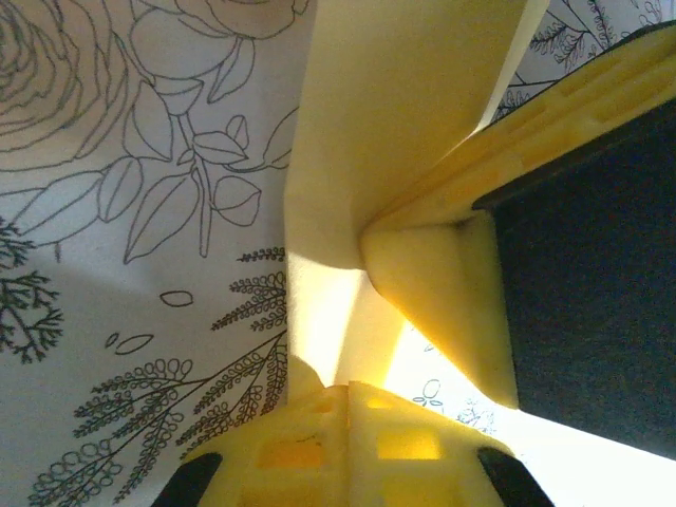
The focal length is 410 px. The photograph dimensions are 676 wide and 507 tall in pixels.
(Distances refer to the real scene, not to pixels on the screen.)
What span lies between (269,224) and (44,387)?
4.5cm

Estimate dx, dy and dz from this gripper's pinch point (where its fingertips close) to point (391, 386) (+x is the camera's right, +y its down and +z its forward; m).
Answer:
(0.011, -0.001, 0.009)

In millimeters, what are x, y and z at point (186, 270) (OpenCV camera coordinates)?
(-28, 3, 73)

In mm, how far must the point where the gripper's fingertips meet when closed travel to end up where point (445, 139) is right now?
65

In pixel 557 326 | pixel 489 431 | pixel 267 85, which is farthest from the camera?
pixel 489 431

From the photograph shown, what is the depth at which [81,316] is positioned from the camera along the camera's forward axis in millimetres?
66

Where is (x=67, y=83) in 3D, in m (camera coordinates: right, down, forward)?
(-0.041, -0.025, 0.061)

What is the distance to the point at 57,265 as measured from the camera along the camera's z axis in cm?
6.3

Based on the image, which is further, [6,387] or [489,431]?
[489,431]

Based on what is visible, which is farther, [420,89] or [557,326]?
[420,89]

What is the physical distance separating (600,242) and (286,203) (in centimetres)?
5.4

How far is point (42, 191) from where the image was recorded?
61mm

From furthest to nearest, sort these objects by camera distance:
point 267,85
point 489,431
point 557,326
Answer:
point 489,431, point 267,85, point 557,326

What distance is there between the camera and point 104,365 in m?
0.068

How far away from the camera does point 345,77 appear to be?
0.268ft

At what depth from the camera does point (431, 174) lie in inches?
3.59

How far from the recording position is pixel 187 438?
78 millimetres

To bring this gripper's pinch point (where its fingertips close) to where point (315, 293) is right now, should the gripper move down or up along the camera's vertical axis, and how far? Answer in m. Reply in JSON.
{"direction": "up", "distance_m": 0.026}

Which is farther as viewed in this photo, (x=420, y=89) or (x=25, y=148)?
(x=420, y=89)

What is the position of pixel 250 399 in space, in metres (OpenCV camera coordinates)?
(-0.018, 0.030, 0.083)

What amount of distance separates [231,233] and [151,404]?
1.33 inches

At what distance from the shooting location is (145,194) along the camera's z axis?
6.8cm

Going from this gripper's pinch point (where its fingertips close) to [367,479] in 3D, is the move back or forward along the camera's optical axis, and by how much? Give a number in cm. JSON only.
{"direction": "back", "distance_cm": 3.7}

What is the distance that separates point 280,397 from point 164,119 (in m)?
0.058

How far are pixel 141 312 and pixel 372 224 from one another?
0.047 m

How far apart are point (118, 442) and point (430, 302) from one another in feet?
0.195

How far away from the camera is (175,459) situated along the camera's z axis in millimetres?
77
